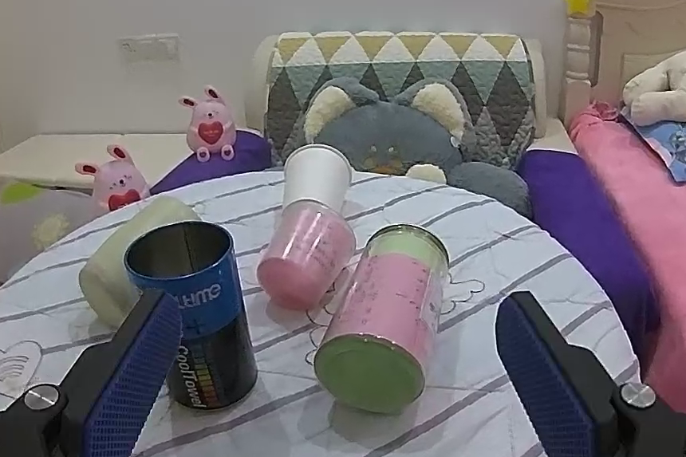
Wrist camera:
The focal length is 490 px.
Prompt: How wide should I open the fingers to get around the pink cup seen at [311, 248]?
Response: 5.8 centimeters or so.

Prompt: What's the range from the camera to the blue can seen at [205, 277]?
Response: That's 24.9 centimeters.

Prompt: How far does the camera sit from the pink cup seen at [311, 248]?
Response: About 37.5 centimeters from the camera.

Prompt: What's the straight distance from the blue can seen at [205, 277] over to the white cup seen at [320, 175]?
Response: Straight line: 24.9 centimeters.

